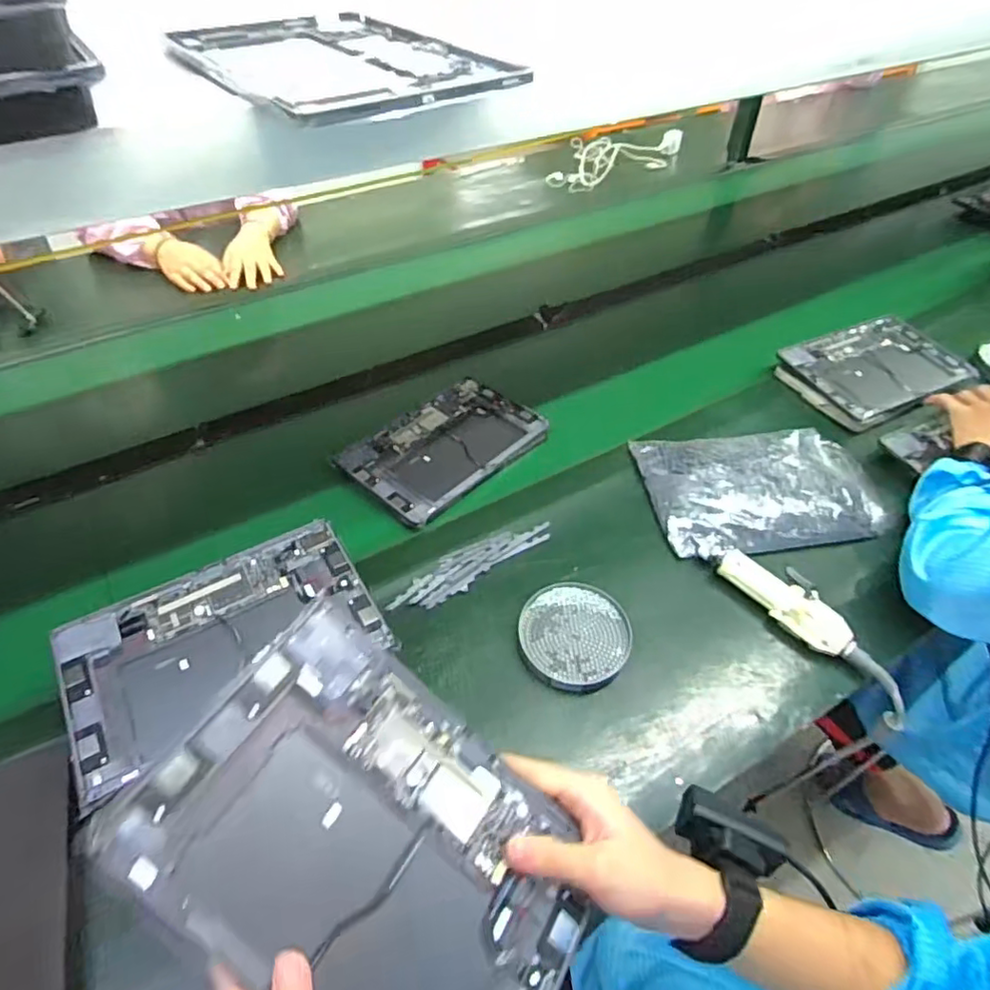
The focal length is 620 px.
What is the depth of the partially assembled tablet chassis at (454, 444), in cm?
81.6
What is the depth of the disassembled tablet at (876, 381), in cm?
92.2
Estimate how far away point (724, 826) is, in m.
0.410
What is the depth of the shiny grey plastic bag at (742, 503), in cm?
76.8
